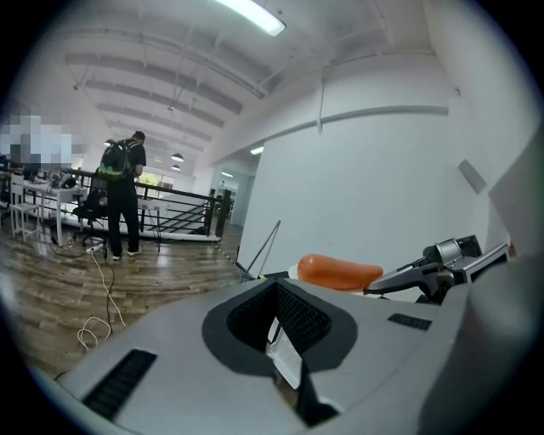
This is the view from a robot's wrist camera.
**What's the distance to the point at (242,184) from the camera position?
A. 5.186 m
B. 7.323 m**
A. 5.186 m

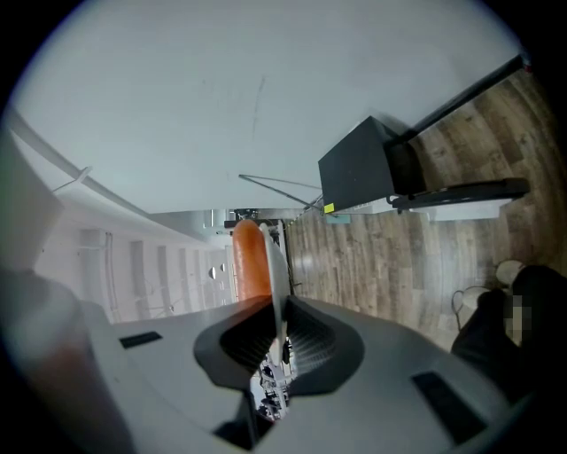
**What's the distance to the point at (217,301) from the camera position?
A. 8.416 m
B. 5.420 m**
B. 5.420 m

